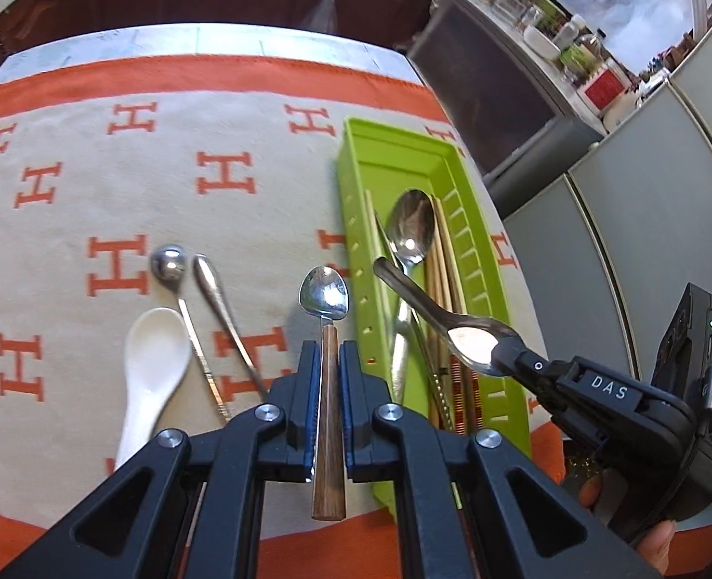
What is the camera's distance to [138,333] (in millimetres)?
160

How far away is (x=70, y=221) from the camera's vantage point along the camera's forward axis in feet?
0.53

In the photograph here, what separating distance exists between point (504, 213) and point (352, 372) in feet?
2.62

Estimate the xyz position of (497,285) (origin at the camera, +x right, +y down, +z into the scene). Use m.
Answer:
(0.114, -0.001, 0.239)

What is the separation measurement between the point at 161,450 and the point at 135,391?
12.4 cm

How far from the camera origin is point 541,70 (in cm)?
47.7

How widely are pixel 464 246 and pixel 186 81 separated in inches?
12.61

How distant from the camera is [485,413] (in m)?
0.23

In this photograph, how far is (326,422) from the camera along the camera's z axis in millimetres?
97

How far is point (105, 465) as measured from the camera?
0.13 metres

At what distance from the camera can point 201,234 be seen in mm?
204

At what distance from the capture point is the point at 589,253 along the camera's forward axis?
51.5cm

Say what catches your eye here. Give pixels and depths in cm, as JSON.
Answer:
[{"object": "slim steel utensil", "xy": [214, 290], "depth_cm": 19.4}, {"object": "cluttered counter", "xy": [563, 40], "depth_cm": 53.6}, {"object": "green tray", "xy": [391, 154], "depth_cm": 28.1}, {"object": "small steel spoon", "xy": [325, 295], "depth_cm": 14.4}, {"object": "round-bowled steel ladle spoon", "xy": [168, 261], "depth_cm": 18.5}, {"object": "white ceramic spoon", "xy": [152, 357], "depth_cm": 16.0}]

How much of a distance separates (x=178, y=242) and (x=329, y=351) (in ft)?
0.47

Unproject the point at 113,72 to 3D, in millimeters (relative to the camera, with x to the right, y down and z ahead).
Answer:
(-261, -232, 209)

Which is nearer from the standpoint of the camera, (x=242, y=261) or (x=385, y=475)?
(x=385, y=475)

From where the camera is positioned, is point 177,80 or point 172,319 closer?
point 172,319
